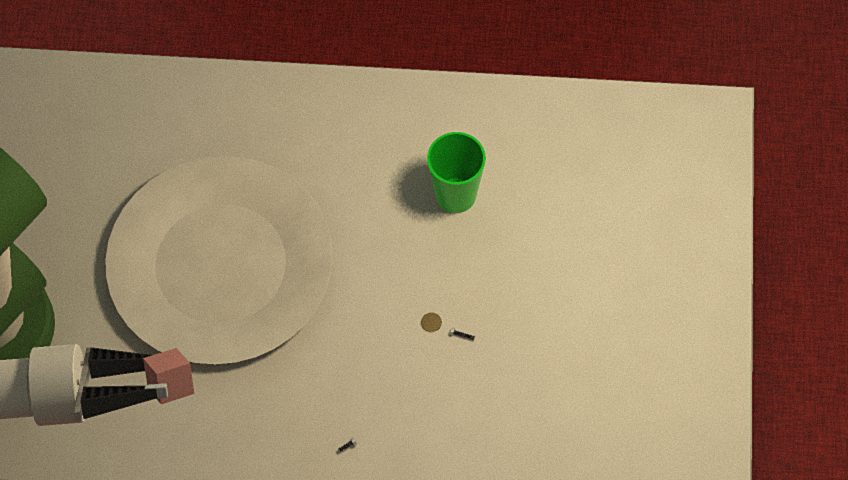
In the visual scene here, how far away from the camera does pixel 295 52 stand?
3411 millimetres

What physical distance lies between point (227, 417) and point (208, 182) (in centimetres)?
28.6

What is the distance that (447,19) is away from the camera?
343.2 cm

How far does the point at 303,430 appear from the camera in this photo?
2.323 meters

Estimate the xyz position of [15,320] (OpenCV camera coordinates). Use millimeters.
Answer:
(-450, 89, 2318)

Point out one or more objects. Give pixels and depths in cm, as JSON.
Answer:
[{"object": "coin", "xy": [431, 322], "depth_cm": 237.2}, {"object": "plate", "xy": [219, 259], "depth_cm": 240.6}]

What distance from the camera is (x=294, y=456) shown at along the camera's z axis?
231.1 centimetres

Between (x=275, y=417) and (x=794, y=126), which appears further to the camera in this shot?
(x=794, y=126)

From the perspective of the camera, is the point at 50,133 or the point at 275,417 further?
the point at 50,133

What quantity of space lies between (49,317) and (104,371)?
381 mm

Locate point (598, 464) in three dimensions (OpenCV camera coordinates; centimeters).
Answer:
(19.1, 24.6, 230.2)

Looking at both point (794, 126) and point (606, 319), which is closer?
point (606, 319)

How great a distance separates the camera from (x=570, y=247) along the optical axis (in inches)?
94.88

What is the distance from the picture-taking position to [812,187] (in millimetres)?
3297

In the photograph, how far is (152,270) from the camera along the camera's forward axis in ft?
7.874

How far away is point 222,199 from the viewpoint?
95.88 inches

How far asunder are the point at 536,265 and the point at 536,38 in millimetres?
1076

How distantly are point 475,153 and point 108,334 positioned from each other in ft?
1.515
